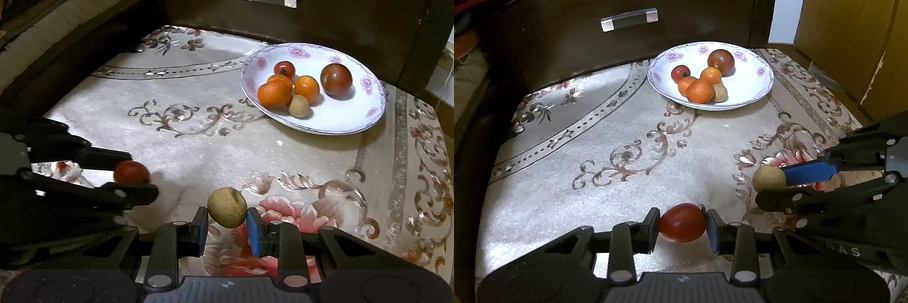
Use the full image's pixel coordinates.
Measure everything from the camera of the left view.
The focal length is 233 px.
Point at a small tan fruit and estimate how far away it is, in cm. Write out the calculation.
Location: (227, 207)
Edge pixels: (215, 189), (240, 224)
Size in pixels = sqrt((240 - 215)^2 + (224 - 189)^2) = 43 px
Physical size: about 2.7 cm
Depth = focal length * physical size / size in pixels = 233 * 2.7 / 43 = 14.6 cm
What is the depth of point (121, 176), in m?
0.169
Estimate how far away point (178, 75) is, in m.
0.319
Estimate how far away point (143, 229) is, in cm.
18.9
